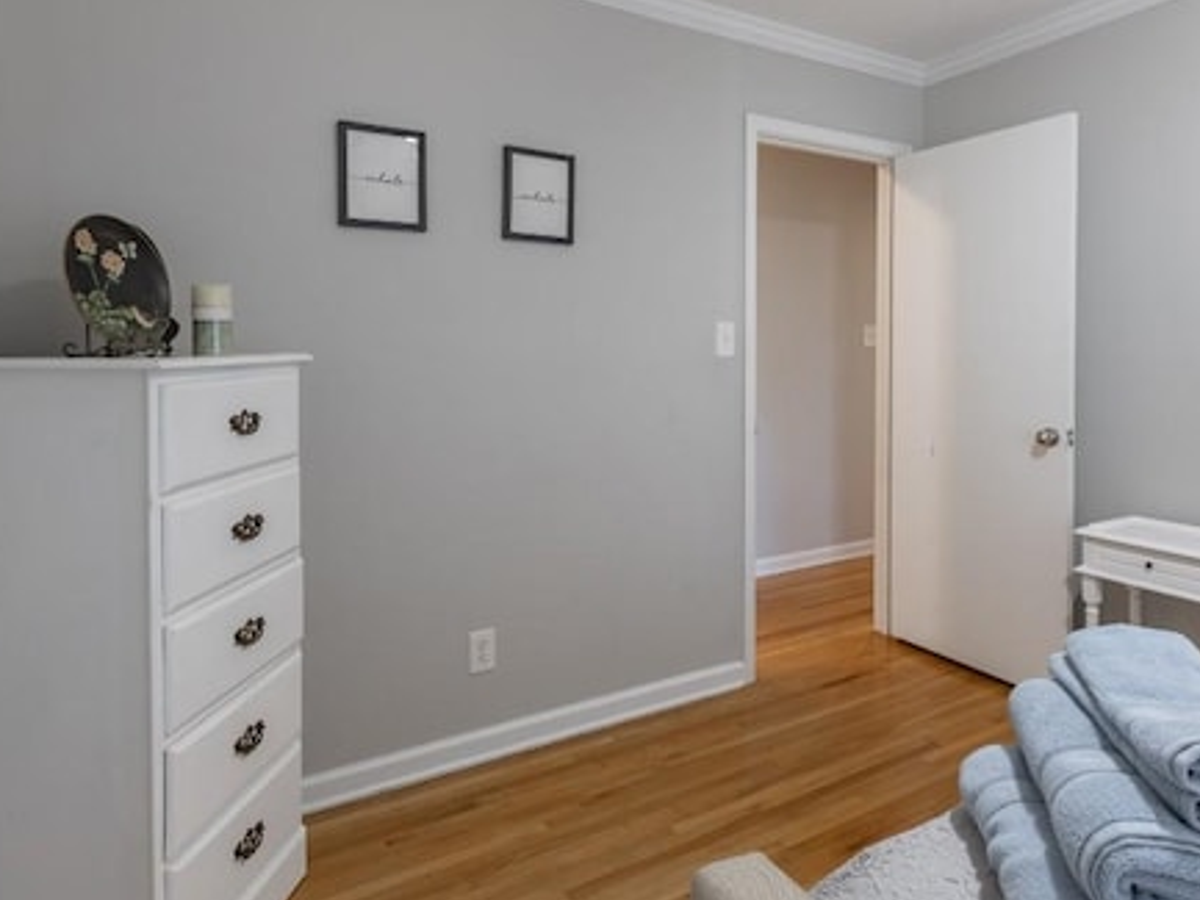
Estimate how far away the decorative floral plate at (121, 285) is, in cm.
164.7
